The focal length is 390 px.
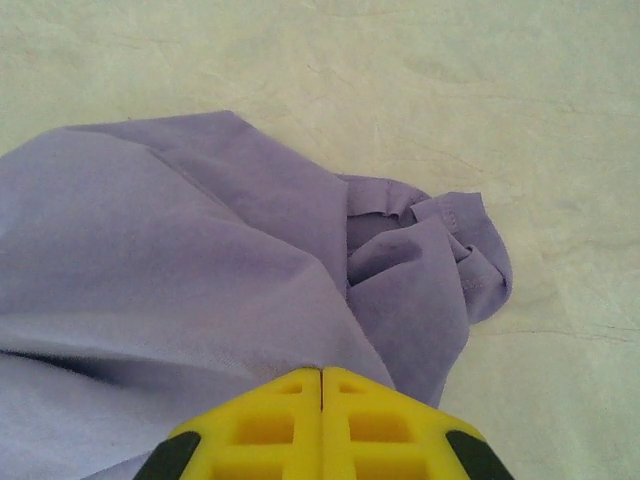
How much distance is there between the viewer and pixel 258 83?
25.2cm

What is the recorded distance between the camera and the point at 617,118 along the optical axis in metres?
0.236

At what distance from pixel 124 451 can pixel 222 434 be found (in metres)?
0.090

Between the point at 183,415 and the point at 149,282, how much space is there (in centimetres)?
4.6

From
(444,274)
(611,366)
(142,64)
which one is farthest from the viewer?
(142,64)

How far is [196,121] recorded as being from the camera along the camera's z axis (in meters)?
0.234

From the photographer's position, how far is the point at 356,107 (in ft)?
0.808

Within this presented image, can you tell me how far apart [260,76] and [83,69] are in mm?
120

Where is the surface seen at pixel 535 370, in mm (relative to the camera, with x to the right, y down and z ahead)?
(126, 74, 223)

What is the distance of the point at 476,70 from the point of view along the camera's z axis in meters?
0.244

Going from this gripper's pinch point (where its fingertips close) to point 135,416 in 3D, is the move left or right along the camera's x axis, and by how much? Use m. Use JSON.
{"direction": "left", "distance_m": 0.060}

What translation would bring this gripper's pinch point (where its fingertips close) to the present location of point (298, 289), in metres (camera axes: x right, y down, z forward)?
(-0.007, -0.019, 0.038)

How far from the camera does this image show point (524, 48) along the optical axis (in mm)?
244

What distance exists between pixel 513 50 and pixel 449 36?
0.041 metres

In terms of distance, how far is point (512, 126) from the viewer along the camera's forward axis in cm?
23.9

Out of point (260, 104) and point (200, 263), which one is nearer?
point (200, 263)

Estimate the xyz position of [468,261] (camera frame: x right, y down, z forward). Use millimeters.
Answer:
(81, 11, 207)

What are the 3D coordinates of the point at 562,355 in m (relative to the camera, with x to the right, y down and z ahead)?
(0.142, 0.065, 0.223)

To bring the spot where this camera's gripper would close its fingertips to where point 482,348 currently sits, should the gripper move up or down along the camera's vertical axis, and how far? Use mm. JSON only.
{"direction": "down", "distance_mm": 27}

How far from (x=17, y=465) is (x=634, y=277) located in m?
0.305

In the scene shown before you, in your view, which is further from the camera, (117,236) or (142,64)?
(142,64)

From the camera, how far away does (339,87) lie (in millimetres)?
248

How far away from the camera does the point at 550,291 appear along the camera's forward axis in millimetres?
227

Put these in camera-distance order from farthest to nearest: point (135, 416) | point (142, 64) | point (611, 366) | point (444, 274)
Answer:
1. point (142, 64)
2. point (611, 366)
3. point (444, 274)
4. point (135, 416)

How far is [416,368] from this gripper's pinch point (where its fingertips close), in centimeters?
11.2

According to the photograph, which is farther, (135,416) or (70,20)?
(70,20)

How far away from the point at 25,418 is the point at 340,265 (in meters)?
0.139
